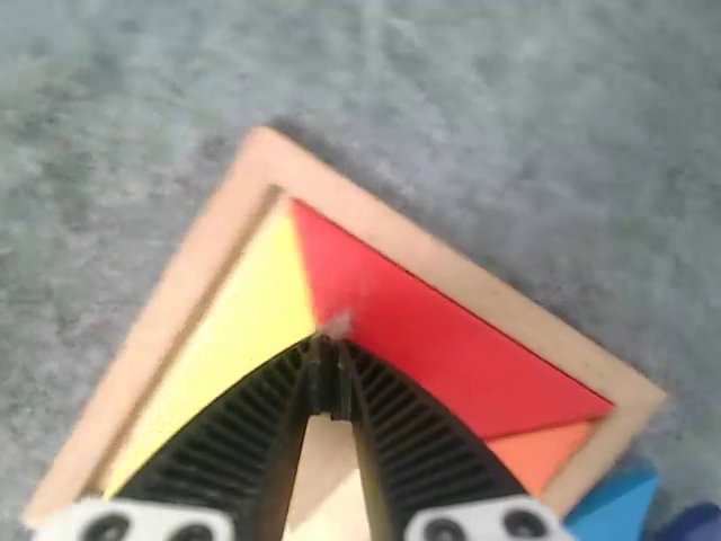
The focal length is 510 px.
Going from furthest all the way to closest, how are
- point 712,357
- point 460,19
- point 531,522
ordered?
point 712,357 > point 460,19 > point 531,522

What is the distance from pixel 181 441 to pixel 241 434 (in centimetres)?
1.0

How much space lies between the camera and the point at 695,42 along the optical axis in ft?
0.374

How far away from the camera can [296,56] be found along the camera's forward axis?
4.48 inches

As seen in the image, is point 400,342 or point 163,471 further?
point 400,342

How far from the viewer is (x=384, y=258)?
0.390ft

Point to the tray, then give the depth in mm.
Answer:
(169, 327), 125 mm

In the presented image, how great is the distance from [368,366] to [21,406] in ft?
0.310

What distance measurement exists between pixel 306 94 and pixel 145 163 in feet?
0.137

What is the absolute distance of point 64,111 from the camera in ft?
0.389

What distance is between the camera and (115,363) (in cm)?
12.6

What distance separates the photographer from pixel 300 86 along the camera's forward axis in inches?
4.55

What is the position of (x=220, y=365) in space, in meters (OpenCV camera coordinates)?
(-0.033, 0.025, 0.127)

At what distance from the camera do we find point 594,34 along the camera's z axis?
113 mm

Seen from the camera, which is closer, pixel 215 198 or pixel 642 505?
pixel 215 198

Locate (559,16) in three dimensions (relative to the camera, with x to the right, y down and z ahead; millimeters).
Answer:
(45, -54, 112)

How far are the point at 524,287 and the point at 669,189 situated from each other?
0.134 ft

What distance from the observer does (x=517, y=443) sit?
13.1 centimetres
